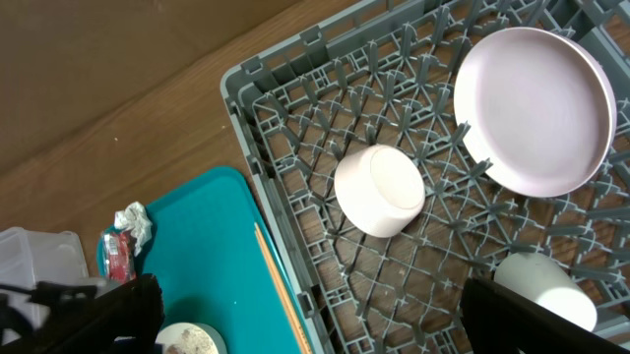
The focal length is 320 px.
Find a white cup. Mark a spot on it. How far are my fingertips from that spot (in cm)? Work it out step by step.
Where the fingertips would meet: pixel (311, 292), depth ≈ 9.5 cm
White cup: pixel (379, 186), depth ≈ 36.5 cm
Ahead = object depth - fingertip depth = 36.5 - 9.5 = 27.0 cm
Right of the fingertips ≈ 7.7 cm
Down from the fingertips ≈ -2.3 cm
Total distance = √(ahead² + right² + down²) = √(27.0² + 7.7² + (-2.3)²) = 28.2 cm
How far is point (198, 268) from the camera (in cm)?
52.4
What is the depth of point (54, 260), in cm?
52.7
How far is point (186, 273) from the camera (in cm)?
52.7
